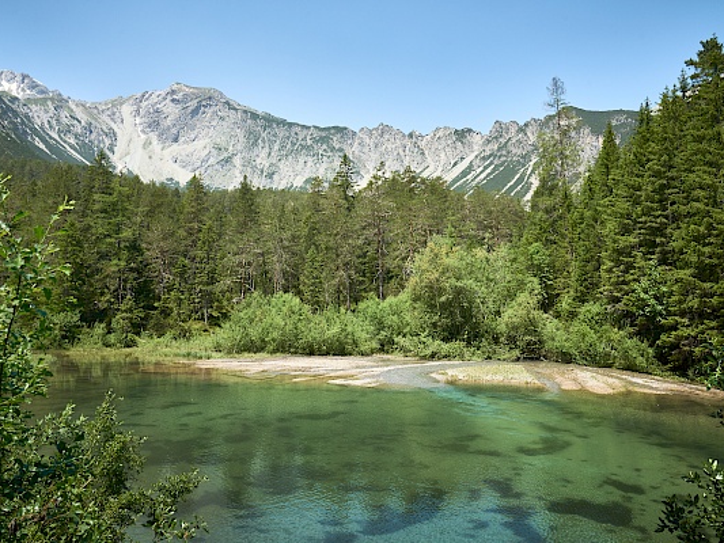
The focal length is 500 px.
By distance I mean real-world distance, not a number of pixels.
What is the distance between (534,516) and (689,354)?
25968 millimetres

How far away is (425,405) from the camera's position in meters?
24.2

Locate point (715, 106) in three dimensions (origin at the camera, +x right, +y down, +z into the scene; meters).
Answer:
(28.20, -13.17, 39.29)

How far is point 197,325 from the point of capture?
62.6 metres

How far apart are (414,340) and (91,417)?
27.5 meters

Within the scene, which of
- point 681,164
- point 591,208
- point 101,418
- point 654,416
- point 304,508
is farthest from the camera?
point 591,208

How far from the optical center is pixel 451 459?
638 inches

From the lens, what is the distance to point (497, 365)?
34720 mm

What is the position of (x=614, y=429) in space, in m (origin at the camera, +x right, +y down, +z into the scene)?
(10.14, 6.35, 19.78)

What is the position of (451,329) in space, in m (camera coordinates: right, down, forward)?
(7.95, 5.12, 43.80)

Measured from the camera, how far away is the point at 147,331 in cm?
6148

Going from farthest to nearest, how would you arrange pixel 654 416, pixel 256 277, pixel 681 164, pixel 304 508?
pixel 256 277, pixel 681 164, pixel 654 416, pixel 304 508

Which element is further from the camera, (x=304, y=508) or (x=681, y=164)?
(x=681, y=164)

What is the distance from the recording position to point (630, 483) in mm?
14073

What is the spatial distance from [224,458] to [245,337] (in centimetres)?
3391

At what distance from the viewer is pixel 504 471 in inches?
592

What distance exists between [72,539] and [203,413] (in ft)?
66.4

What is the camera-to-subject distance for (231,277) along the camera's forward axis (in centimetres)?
7000

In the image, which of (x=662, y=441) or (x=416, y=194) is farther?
(x=416, y=194)

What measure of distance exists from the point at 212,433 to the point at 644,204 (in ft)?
108

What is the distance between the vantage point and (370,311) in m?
49.2

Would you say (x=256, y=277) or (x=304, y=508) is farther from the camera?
(x=256, y=277)

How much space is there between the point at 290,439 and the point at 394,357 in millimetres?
25674
